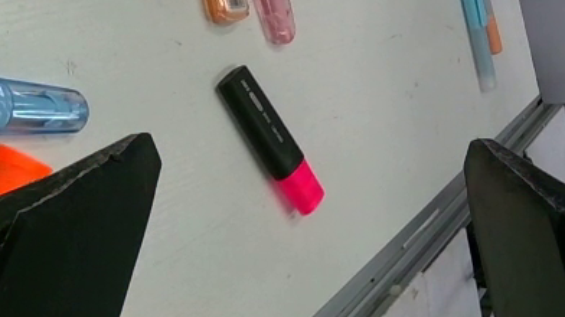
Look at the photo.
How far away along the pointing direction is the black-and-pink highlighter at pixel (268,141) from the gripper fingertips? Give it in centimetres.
11.3 cm.
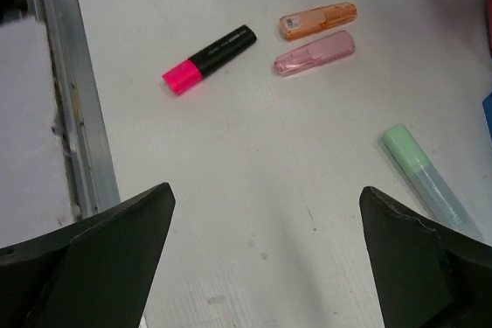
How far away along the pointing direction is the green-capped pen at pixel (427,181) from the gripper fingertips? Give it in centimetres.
8.4 cm.
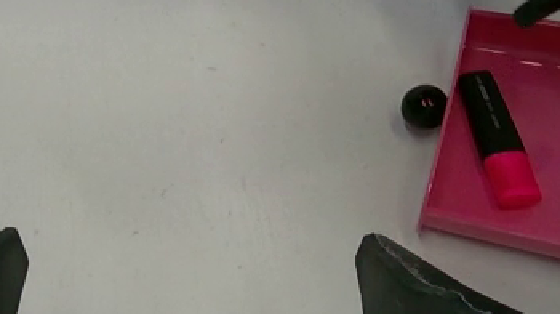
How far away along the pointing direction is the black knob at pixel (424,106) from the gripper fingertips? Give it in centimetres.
21.3 cm.
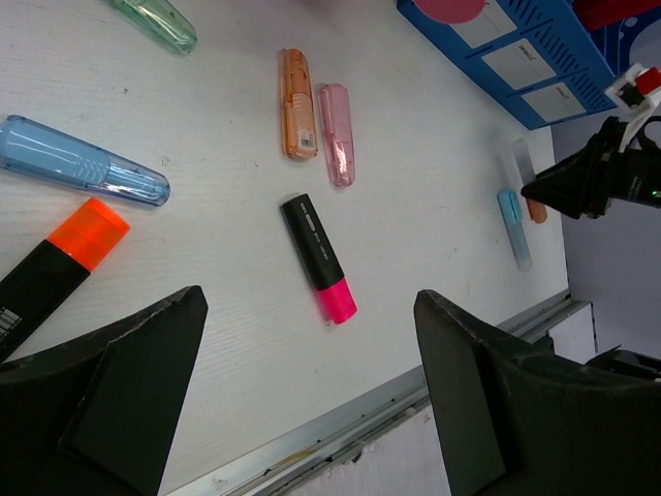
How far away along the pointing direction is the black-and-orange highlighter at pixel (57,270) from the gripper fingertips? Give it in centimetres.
3.7 cm.
